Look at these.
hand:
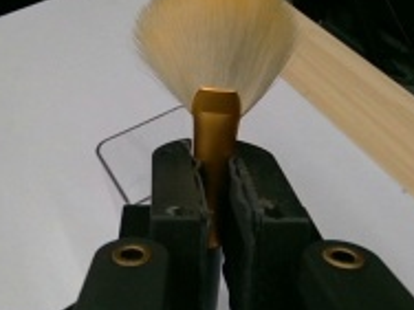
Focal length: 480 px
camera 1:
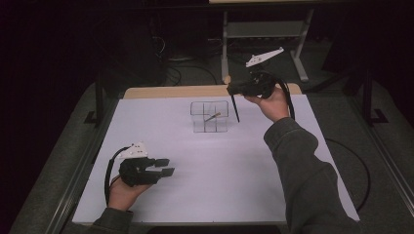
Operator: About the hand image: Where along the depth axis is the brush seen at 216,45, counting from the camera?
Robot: 9.5 cm.
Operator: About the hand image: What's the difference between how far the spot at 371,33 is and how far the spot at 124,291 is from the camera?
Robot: 139.2 cm.
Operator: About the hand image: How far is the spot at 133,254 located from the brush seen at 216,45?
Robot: 4.5 cm.
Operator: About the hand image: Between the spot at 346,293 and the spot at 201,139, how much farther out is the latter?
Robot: 3.2 cm.
